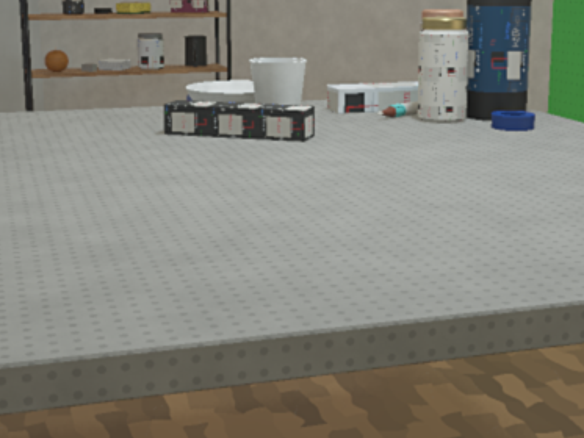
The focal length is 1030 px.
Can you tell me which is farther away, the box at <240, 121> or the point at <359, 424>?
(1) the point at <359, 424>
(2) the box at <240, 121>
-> 1
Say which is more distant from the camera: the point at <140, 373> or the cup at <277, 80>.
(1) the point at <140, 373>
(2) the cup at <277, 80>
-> 2
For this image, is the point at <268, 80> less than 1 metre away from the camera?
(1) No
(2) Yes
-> 1
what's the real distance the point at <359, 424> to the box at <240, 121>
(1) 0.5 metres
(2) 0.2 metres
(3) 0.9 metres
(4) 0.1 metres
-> 3
